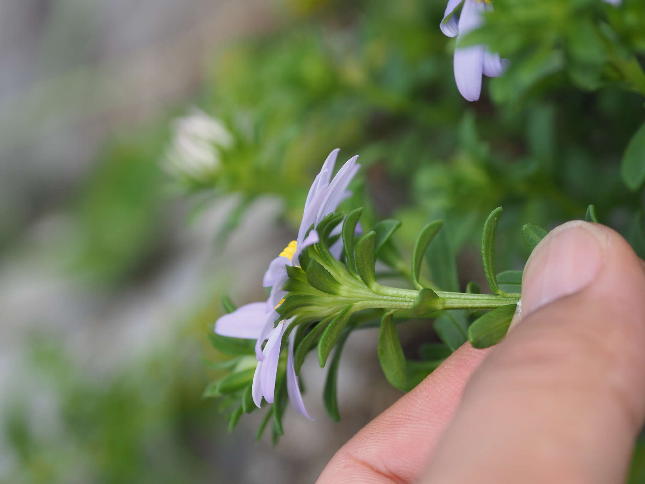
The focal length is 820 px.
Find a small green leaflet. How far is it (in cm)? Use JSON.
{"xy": [334, 380], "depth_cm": 12.5}
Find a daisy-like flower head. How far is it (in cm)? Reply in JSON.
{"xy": [276, 277], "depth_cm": 10.3}
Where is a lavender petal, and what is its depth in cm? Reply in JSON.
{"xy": [271, 363], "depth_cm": 10.6}
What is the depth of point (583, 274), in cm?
9.7
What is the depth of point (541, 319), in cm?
9.4
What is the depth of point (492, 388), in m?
0.092
